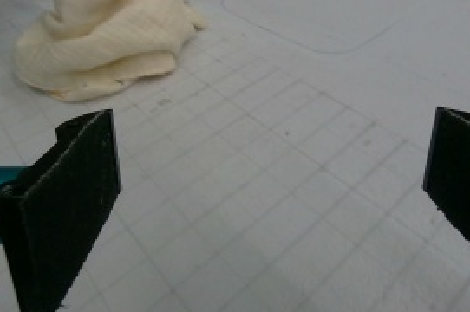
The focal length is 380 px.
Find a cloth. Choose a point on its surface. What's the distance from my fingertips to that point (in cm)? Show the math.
Where the fingertips would meet: pixel (261, 136), depth ≈ 11.2 cm
Cloth: pixel (108, 40), depth ≈ 24.1 cm
Ahead = object depth - fingertip depth = 24.1 - 11.2 = 12.9 cm
Right of the fingertips ≈ -8.8 cm
Down from the fingertips ≈ -5.3 cm
Distance = sqrt(ahead^2 + right^2 + down^2) = sqrt(12.9^2 + (-8.8)^2 + (-5.3)^2) = 16.5 cm
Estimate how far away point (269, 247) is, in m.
0.165
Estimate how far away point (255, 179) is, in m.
0.194
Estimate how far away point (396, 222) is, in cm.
17.0
